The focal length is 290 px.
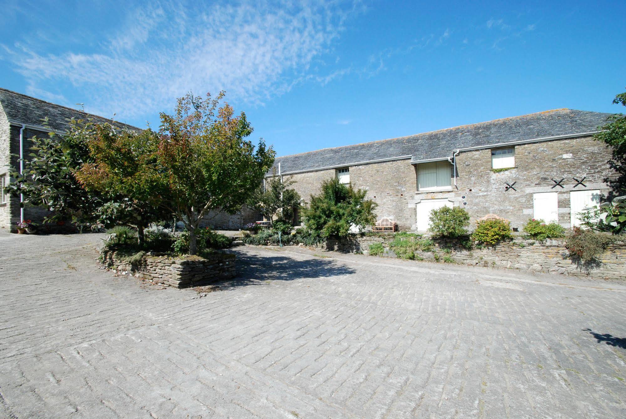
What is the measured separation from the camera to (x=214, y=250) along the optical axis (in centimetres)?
850

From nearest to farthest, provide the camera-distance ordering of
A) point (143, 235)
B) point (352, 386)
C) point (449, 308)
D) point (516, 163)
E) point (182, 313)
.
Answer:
point (352, 386), point (182, 313), point (449, 308), point (143, 235), point (516, 163)

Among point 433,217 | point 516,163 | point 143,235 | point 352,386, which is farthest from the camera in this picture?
point 516,163

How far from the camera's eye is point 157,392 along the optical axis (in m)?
2.85

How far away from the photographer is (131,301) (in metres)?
5.62

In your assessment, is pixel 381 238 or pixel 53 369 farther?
pixel 381 238

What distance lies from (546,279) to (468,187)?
27.6 ft

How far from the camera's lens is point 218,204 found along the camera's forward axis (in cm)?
740

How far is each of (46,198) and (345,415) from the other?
30.9ft

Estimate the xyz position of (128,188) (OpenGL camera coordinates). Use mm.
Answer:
(-4265, 477, -6617)

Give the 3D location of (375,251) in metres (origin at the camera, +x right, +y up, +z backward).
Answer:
(2.92, -1.97, -13.35)

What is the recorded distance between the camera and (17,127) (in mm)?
12820

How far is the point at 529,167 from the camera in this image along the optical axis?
15.3 m

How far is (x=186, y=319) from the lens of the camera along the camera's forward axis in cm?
481

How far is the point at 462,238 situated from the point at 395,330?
839 centimetres

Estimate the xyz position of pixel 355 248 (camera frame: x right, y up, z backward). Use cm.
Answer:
(209, -191, -1409)

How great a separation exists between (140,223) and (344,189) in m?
8.83

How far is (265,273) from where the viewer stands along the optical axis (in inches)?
352

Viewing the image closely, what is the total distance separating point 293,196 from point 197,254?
1100 centimetres

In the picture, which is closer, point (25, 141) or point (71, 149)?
point (71, 149)

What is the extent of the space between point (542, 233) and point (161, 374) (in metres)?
12.4

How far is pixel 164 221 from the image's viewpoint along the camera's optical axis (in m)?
10.0

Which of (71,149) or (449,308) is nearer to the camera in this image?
(449,308)
